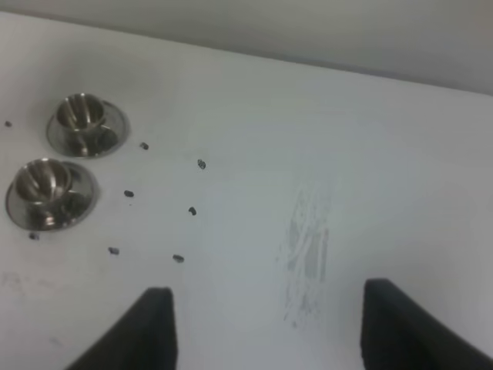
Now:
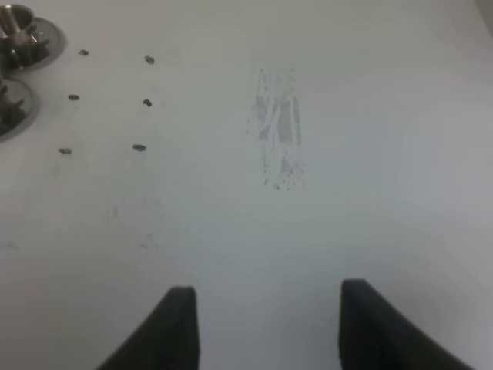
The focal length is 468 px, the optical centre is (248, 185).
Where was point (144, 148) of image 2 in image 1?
[182, 259]
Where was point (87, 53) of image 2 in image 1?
[147, 147]
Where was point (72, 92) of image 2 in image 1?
[128, 187]
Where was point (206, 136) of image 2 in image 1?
[239, 257]
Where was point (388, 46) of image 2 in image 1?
[423, 187]
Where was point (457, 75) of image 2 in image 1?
[482, 232]
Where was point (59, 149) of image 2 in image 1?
[109, 248]
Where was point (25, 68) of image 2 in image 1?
[89, 153]
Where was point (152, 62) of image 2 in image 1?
[203, 167]
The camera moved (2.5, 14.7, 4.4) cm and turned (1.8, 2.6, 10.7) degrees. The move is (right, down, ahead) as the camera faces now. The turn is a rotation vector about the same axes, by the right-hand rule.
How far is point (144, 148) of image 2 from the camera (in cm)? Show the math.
Same point in image 1: (182, 259)
Lens distortion: small
Without the rotation = (182, 259) rotated by (-1.8, -2.6, -10.7) degrees = (176, 288)
Shift in y = 288 - 148 = 140 px
Pixels from centre = 288 - 185 = 103 px
Depth = (focal length × move down - pixels from centre × move ahead) / shift = (468 × 14.7 - 103 × 4.4) / 140 = (6879.6 - 453.2) / 140 = 6426.4 / 140 = 45.9 cm
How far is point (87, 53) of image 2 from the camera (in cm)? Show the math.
Same point in image 1: (147, 147)
Lens distortion: small
Without the rotation = (147, 147) rotated by (-1.8, -2.6, -10.7) degrees = (121, 183)
Shift in y = 183 - 53 = 130 px
Pixels from centre = 183 - 185 = -2 px
Depth = (focal length × move down - pixels from centre × move ahead) / shift = (468 × 14.7 - (-2) × 4.4) / 130 = (6879.6 - (-8.8)) / 130 = 6888.4 / 130 = 53.0 cm
